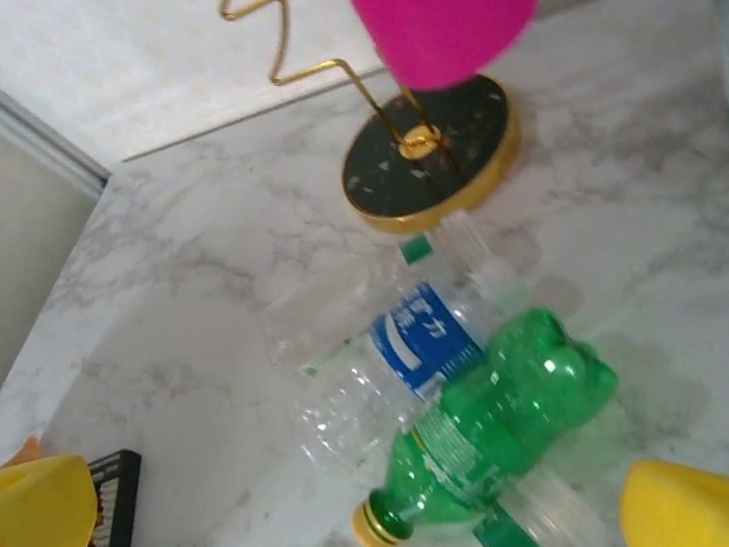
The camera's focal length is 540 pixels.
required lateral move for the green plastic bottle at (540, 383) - Right
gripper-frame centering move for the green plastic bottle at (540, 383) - 8 cm right / 8 cm down
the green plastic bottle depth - 25 cm
